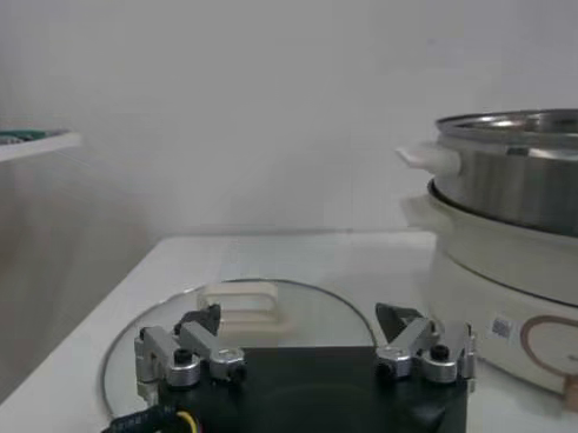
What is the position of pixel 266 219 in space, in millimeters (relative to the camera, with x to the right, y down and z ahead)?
(-43, 6, 738)

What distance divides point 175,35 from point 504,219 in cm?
58.0

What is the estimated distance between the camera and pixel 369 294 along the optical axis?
0.510m

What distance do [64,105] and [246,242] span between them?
416 millimetres

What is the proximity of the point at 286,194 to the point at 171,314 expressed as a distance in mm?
324

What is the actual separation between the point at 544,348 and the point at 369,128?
1.478 feet

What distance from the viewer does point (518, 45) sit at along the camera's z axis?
24.68 inches

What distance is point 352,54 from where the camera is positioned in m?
0.642

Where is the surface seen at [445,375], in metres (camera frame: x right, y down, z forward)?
(0.060, 0.061, 0.147)

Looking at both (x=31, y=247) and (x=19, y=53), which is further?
(x=31, y=247)

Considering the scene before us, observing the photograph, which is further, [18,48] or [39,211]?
[39,211]

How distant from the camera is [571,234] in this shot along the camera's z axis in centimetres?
28.3

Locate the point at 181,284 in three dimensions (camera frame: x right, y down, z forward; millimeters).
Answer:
(-157, 99, 559)

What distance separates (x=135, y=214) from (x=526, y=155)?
2.166ft

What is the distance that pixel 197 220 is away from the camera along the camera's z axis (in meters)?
0.745

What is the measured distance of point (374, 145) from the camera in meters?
0.686

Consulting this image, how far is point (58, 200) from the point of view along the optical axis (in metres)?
0.746

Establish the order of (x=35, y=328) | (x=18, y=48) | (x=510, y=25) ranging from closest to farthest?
(x=510, y=25) → (x=18, y=48) → (x=35, y=328)

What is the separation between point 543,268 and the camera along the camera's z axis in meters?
0.305

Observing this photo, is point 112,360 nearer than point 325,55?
Yes

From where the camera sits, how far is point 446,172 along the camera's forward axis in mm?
362

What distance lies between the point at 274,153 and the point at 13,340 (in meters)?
0.734

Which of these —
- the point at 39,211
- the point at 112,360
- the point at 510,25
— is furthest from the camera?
the point at 39,211
